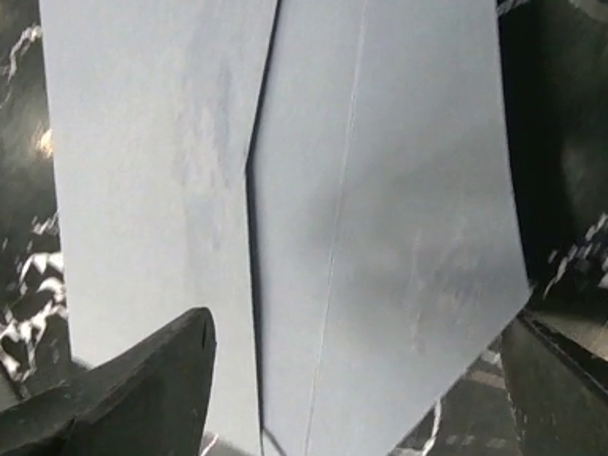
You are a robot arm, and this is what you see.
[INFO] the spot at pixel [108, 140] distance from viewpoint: 0.21 meters
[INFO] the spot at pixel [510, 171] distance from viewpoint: 0.14 meters
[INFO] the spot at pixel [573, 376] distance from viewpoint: 0.10 meters
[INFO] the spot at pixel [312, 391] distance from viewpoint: 0.20 meters
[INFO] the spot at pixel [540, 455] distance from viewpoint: 0.11 meters
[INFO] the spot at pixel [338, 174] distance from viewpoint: 0.16 meters
